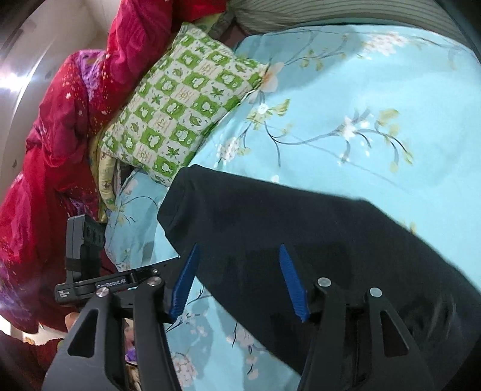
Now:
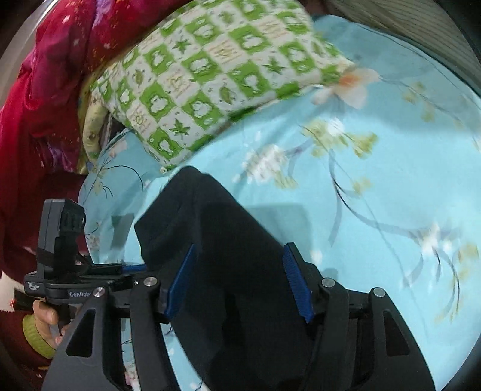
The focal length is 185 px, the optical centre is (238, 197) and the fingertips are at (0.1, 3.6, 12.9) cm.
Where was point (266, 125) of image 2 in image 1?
[225, 128]
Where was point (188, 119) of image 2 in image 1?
[176, 144]
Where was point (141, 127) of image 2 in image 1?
[146, 159]
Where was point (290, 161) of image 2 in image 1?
[243, 139]
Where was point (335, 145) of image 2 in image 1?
[265, 118]
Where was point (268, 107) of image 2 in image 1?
[224, 119]
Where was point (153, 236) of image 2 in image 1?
[172, 218]
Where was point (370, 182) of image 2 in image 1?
[292, 123]
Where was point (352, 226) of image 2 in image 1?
[288, 150]
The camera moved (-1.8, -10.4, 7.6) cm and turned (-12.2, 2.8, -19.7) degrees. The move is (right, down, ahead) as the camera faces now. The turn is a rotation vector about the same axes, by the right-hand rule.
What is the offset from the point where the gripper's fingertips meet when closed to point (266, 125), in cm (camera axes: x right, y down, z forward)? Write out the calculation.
Match in image 1: (225, 128)
Lens distortion: small
With the camera's turn undone = (225, 128) rotated by (12.2, -2.8, 19.7) degrees = (248, 77)
Disparity in y = 77 − 125 = -48 px
Pixels from centre = 77 − 197 = -120 px
Depth = (focal length × move down − pixels from centre × move ahead) ÷ disparity = (185 × (-10.4) − (-120) × 7.6) ÷ (-48) = (-1924 − (-912)) ÷ (-48) = -1012 ÷ (-48) = 21.1 cm
Right of the camera ≈ 3.4 cm
Down from the camera ≈ -8.7 cm
Offset = (right, down, depth) − fingertips = (3.4, -8.7, 21.1) − (0.1, 3.6, 12.9) = (3.3, -12.3, 8.2) cm
Between the fingers? no
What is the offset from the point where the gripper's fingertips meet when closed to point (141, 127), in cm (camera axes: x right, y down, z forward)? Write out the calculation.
Match in image 1: (146, 159)
Lens distortion: noticeable, but triangulation still works here
With the camera's turn undone = (146, 159) rotated by (12.2, -2.8, 19.7) degrees = (153, 79)
Disparity in y = 79 − 127 = -48 px
Pixels from centre = 79 − 197 = -118 px
Depth = (focal length × move down − pixels from centre × move ahead) ÷ disparity = (185 × (-10.4) − (-118) × 7.6) ÷ (-48) = (-1924 − (-896.8)) ÷ (-48) = -1027.2 ÷ (-48) = 21.4 cm
Right of the camera ≈ -13.3 cm
Down from the camera ≈ -9.6 cm
Offset = (right, down, depth) − fingertips = (-13.3, -9.6, 21.4) − (0.1, 3.6, 12.9) = (-13.4, -13.2, 8.5) cm
Between the fingers? no
